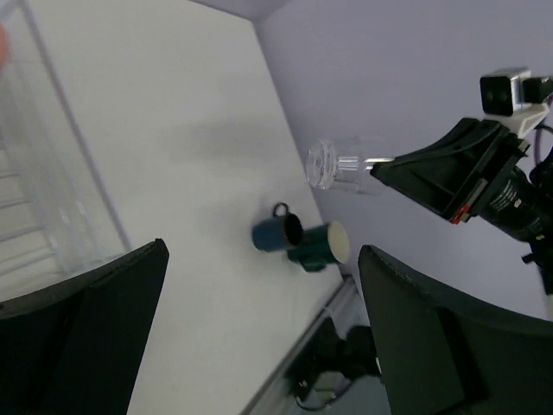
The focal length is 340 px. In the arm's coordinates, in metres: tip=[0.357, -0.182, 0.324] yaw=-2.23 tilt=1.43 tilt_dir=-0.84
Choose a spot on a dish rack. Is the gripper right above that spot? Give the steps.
Dish rack: at (62, 231)
Where the gripper would land: (18, 314)
Offset right in the picture ≈ 0.014 m
Offset up in the picture ≈ 0.091 m
Picture right, in the arm's axes = (cos(yaw), sin(yaw)) = (cos(-2.23), sin(-2.23)) = (-0.612, -0.790)
Picture up, in the arm's axes = (-sin(yaw), cos(yaw)) = (0.790, -0.612)
Move = offset right × picture right + offset up × picture up = 0.014 × (-0.612, -0.790) + 0.091 × (0.790, -0.612) = (0.063, -0.067) m
Target = tip + move = (0.357, -0.182) + (0.063, -0.067) = (0.420, -0.249) m
Distance to move = √(0.063² + (-0.067)²) = 0.092 m
Lined up (within 0.02 m)? 0.092 ≥ 0.02, so no
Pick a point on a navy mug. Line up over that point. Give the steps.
Navy mug: at (279, 233)
Where the gripper would land: (18, 314)
Offset right in the picture ≈ 0.324 m
Offset up in the picture ≈ 0.176 m
Picture right, in the arm's axes = (cos(yaw), sin(yaw)) = (cos(-2.23), sin(-2.23)) = (-0.612, -0.790)
Picture up, in the arm's axes = (-sin(yaw), cos(yaw)) = (0.790, -0.612)
Move = offset right × picture right + offset up × picture up = 0.324 × (-0.612, -0.790) + 0.176 × (0.790, -0.612) = (-0.059, -0.364) m
Target = tip + move = (0.357, -0.182) + (-0.059, -0.364) = (0.298, -0.546) m
Distance to move = √((-0.059)² + (-0.364)²) = 0.369 m
Lined up to begin with (within 0.02 m)? 0.369 ≥ 0.02, so no
